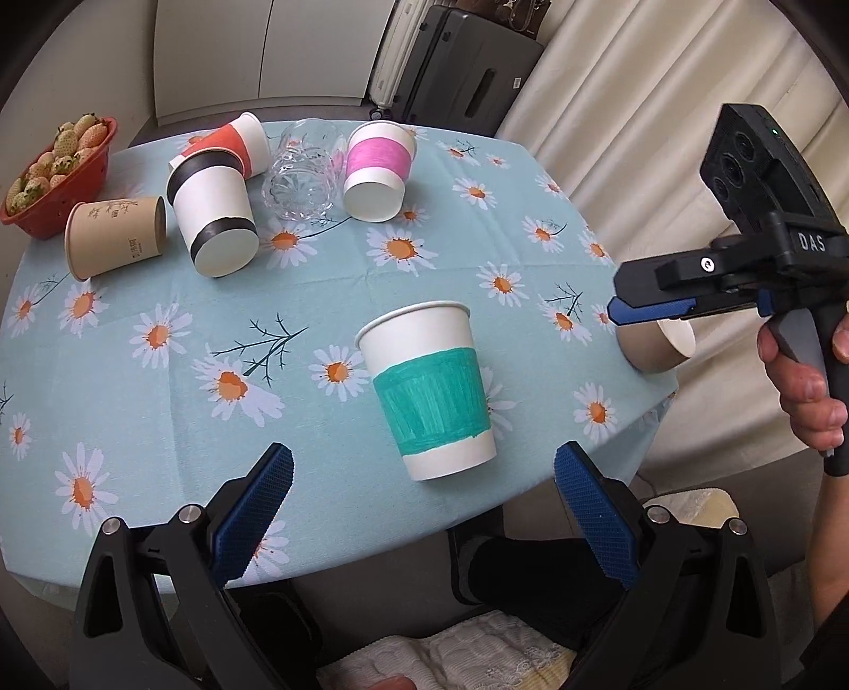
1. If I crop a thin strip at a time from the right side, which of the green-banded paper cup at column 419, row 355 or the brown cup at column 656, row 346 stays in the picture longer?
The green-banded paper cup
2. Which way would you flick the green-banded paper cup at column 419, row 355, right or left from the camera's view, to shrink its gap to the brown cup at column 656, row 346?
Right
